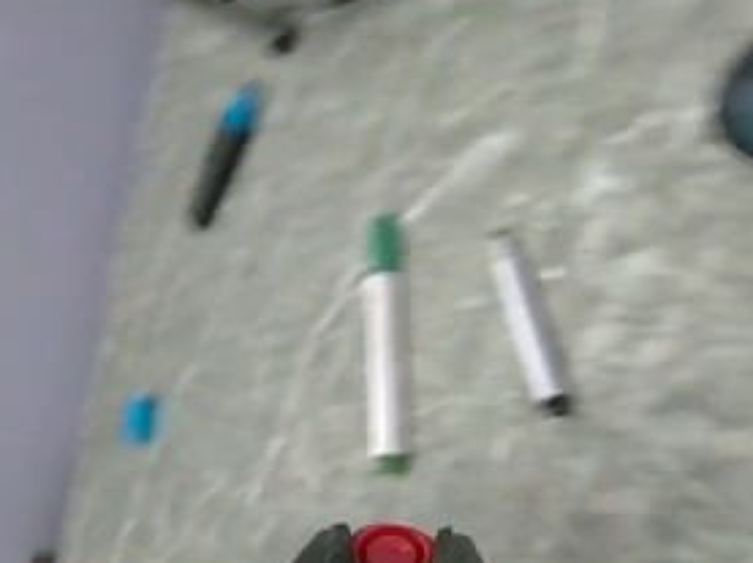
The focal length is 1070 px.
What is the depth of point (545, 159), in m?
0.421
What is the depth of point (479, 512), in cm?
42.2
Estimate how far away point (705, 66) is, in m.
0.360
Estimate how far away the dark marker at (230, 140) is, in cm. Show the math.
Actual size: about 9.7 cm
Opposite edges: (199, 227), (252, 82)
Apparent size = sqrt((252 - 199)^2 + (227 - 82)^2) = 154 px
Depth = focal length * actual size / apparent size = 1070 * 9.7 / 154 = 67.4 cm
